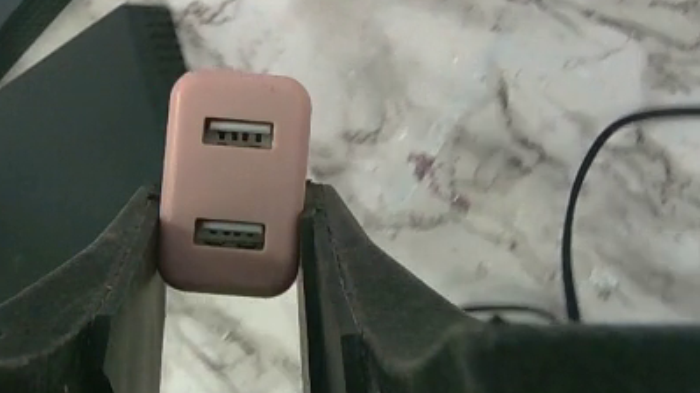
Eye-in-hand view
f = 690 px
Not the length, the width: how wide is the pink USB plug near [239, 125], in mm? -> About 25 millimetres across.
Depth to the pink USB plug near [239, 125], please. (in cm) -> I'd say 12.4 centimetres.
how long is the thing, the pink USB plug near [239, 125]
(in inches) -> Roughly 1.5 inches at its longest.
